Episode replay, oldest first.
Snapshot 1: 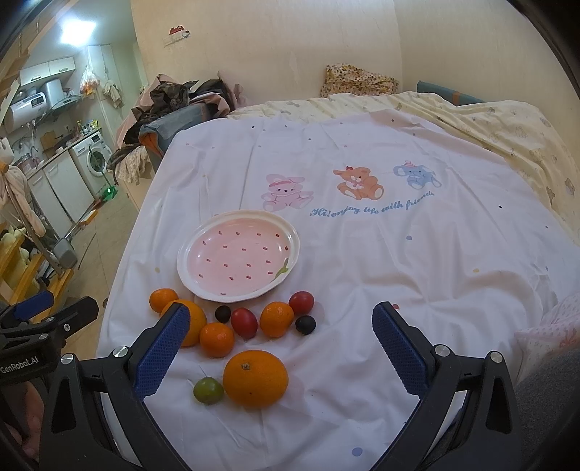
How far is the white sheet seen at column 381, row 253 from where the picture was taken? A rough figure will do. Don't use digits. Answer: thirty-two centimetres
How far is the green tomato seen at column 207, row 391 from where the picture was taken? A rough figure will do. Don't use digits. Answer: eighteen centimetres
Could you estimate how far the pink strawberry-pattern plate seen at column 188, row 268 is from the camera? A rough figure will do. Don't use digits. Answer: thirty-four centimetres
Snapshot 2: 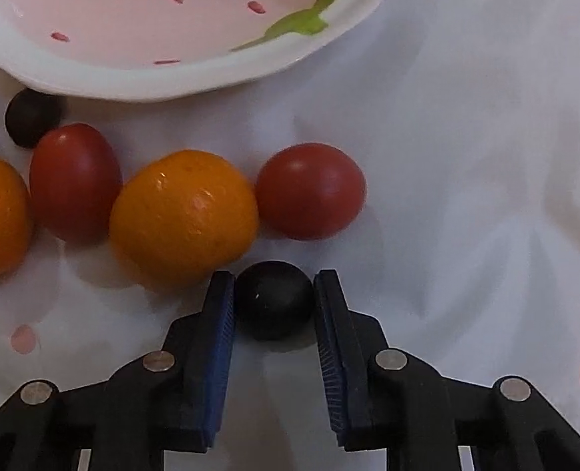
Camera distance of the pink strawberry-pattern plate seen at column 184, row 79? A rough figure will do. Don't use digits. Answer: eleven centimetres
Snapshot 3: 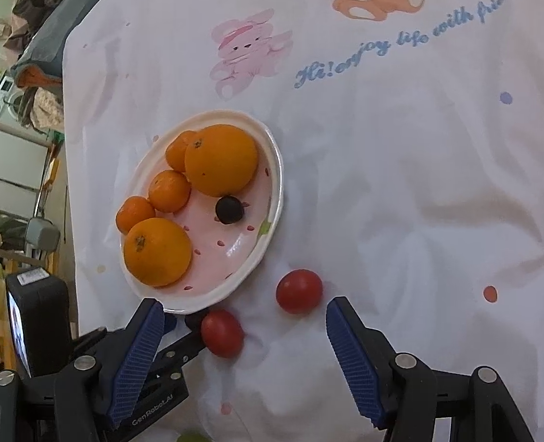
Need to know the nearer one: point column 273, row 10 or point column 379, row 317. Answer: point column 379, row 317
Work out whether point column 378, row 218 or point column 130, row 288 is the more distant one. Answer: point column 130, row 288
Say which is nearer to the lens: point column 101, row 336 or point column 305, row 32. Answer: point column 101, row 336
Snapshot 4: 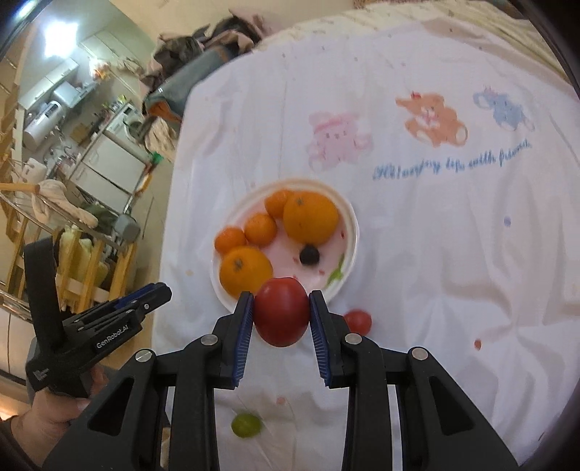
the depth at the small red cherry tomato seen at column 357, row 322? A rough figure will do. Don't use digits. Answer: nineteen centimetres
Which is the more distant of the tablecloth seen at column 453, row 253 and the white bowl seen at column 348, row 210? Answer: the white bowl
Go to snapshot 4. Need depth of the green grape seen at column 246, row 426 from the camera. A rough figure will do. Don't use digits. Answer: seventeen centimetres
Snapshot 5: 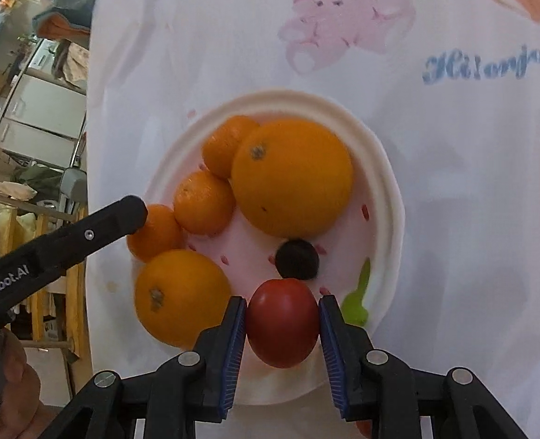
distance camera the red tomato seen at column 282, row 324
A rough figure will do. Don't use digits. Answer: eleven centimetres
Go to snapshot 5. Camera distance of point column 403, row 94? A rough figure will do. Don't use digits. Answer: fourteen centimetres
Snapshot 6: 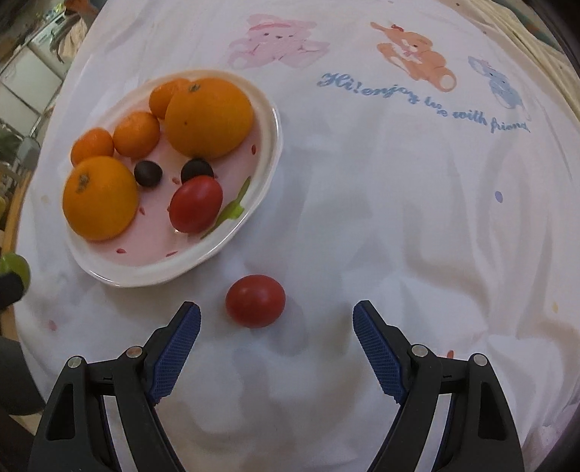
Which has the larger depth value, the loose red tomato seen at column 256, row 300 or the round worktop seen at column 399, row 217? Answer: the round worktop
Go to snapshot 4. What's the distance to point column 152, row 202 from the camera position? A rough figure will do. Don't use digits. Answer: one hundred eighty centimetres
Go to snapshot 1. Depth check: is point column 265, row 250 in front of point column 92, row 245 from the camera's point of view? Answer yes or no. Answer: yes
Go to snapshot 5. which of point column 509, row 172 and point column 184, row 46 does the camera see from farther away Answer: point column 184, row 46
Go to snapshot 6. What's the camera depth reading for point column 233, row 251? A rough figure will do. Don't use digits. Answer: fourteen centimetres
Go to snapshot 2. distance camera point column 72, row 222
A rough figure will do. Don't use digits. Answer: twelve centimetres
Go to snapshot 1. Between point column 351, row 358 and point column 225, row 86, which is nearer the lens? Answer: point column 351, row 358
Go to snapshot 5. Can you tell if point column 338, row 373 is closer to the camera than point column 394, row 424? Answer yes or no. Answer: no
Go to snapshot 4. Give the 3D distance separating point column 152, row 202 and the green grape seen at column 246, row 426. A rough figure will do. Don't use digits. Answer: two hundred six centimetres
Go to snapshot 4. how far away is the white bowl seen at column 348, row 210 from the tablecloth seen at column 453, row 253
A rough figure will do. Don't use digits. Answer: thirteen centimetres
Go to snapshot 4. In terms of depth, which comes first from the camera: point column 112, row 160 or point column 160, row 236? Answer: point column 160, row 236
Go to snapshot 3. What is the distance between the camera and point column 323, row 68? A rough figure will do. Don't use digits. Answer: twenty-four centimetres
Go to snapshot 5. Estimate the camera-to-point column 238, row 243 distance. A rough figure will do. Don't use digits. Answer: nineteen centimetres
